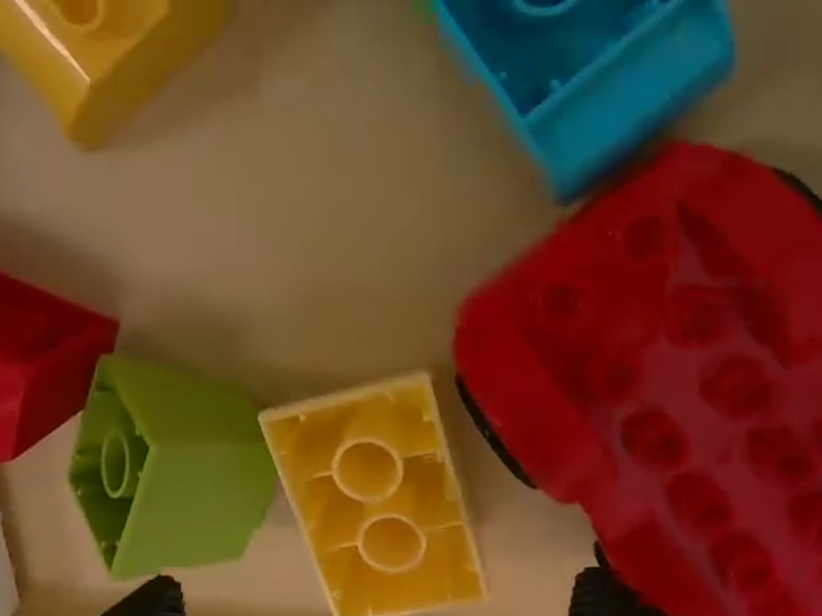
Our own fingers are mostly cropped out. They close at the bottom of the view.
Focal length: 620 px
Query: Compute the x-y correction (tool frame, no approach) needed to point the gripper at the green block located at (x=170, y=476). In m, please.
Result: 0.04 left and 0.01 up
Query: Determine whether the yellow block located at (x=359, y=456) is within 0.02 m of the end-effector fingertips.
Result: no
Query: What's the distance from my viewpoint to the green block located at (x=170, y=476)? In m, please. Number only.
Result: 0.11
